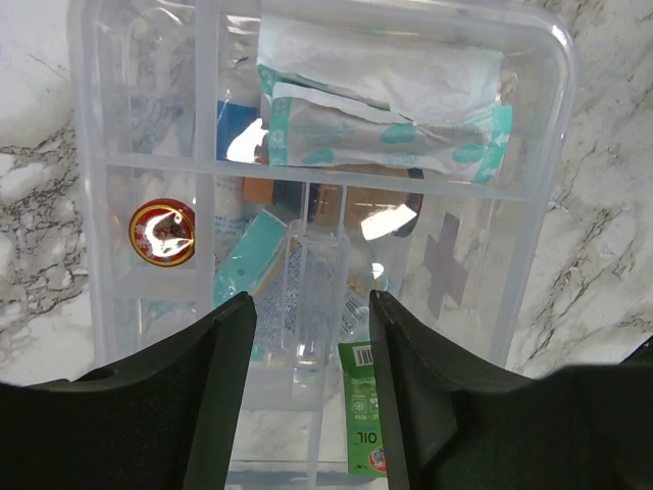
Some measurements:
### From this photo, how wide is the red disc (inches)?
0.9 inches

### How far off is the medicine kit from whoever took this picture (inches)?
5.5 inches

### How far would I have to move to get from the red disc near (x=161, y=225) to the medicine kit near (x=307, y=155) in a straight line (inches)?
2.4 inches

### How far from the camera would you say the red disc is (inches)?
5.8 inches

